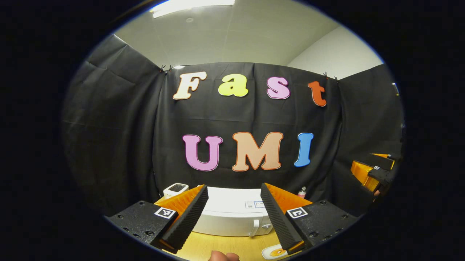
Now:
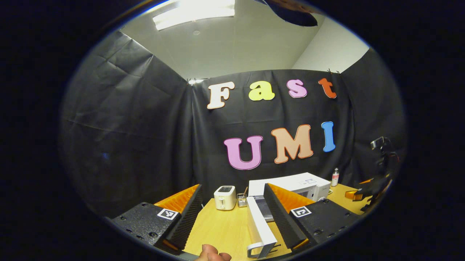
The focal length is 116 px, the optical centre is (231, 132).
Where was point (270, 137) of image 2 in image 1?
[231, 140]
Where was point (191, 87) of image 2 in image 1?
[164, 74]
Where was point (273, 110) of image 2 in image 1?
[242, 109]
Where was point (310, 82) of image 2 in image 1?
[297, 83]
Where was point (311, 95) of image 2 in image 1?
[293, 98]
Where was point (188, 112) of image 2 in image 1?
[154, 101]
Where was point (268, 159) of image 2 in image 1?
[227, 164]
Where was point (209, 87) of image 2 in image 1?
[181, 75]
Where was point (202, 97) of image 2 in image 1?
[171, 85]
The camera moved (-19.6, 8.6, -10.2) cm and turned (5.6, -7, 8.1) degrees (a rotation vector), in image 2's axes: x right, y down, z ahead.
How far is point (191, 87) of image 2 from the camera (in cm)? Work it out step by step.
Match in image 1: (164, 74)
Lens distortion: too large to triangulate
Depth ≈ 113.7 cm
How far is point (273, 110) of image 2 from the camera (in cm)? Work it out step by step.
Match in image 1: (242, 109)
Lens distortion: too large to triangulate
Depth ≈ 90.6 cm
